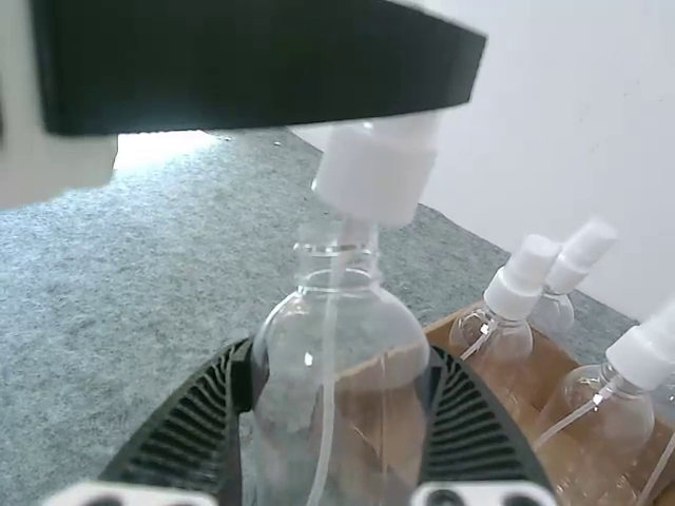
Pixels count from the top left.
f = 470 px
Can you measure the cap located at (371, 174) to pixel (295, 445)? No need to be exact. roughly 7 centimeters
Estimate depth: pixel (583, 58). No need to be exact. It's roughly 41 centimeters from the lens.
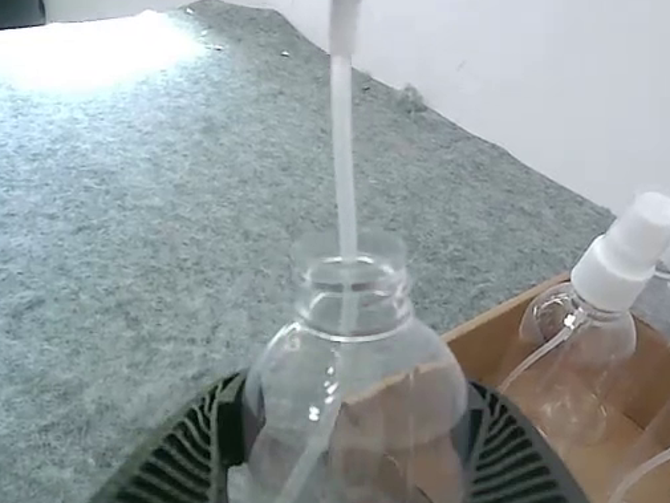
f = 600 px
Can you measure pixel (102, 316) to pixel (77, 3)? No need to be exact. roughly 91 centimeters
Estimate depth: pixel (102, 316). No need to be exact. It's roughly 30 centimeters from the lens.
